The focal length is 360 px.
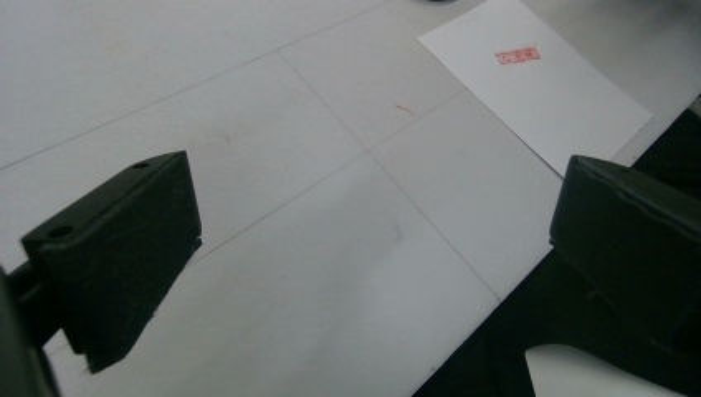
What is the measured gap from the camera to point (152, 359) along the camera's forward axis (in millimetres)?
147

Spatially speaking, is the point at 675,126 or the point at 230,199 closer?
the point at 230,199

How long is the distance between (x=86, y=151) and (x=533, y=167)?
251 mm

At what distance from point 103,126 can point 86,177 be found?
31 mm

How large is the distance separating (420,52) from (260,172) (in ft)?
0.47

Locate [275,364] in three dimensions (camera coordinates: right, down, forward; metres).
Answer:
(-0.032, 0.071, 0.154)

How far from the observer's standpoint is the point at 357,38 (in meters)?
0.25

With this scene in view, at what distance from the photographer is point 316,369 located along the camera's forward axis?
156 millimetres

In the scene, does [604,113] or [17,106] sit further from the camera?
[604,113]

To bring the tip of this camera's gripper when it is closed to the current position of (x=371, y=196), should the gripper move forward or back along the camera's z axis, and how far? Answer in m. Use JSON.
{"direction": "forward", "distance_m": 0.089}

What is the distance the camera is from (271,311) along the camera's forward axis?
0.535ft

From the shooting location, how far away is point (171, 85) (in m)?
0.21

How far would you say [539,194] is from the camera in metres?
0.21

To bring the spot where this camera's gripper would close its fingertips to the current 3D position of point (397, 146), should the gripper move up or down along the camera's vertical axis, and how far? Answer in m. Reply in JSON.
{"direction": "up", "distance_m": 0.026}

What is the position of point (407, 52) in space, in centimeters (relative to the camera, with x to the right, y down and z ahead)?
(3.9, -10.2, 24.8)

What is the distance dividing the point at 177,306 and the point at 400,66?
0.637 feet

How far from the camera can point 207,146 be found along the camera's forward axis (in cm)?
19.3

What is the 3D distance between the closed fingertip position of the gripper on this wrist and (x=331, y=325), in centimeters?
8.6

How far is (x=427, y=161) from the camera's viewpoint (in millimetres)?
212

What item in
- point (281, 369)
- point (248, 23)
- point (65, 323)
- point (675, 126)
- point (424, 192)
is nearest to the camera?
point (65, 323)

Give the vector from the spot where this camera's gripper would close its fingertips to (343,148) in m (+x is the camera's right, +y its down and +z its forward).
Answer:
(-0.009, -0.024, 0.099)

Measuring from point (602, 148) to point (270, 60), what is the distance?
0.23 meters

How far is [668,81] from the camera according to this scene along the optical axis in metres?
0.28

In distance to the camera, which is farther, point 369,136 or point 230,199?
point 369,136

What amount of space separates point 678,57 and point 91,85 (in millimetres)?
430

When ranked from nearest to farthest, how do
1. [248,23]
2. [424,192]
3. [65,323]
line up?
[65,323]
[424,192]
[248,23]

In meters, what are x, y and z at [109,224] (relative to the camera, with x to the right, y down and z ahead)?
(-0.041, 0.004, 0.061)
